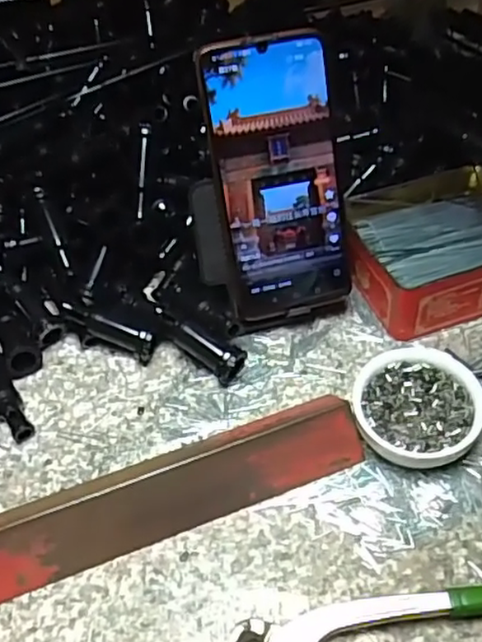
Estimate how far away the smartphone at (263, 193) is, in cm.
39.2
